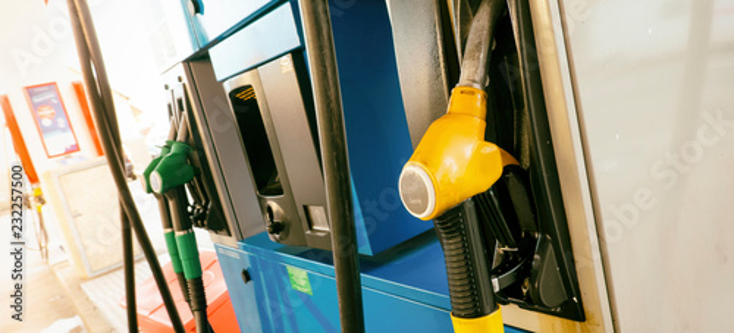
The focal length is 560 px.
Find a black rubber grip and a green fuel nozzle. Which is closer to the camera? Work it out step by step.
Black rubber grip: pixel (466, 261), depth: about 60.9 cm
Green fuel nozzle: pixel (172, 169), depth: about 148.8 cm
Comparison: 60.9 < 148.8
Answer: black rubber grip
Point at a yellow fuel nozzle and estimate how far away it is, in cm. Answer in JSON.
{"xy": [452, 159], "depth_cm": 55.7}
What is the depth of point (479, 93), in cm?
58.9
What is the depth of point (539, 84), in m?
0.602
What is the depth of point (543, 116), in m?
0.606
